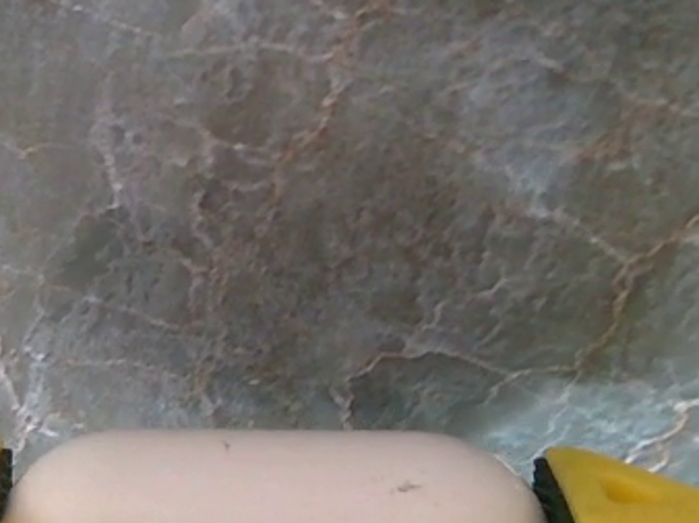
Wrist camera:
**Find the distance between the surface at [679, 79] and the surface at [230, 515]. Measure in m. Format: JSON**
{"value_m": 0.059}

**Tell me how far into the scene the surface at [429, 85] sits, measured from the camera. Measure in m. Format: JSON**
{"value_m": 0.085}

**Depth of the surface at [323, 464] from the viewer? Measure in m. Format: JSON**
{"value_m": 0.078}

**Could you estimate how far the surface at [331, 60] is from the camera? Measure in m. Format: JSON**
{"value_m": 0.086}

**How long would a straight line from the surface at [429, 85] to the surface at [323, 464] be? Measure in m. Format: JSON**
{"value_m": 0.040}

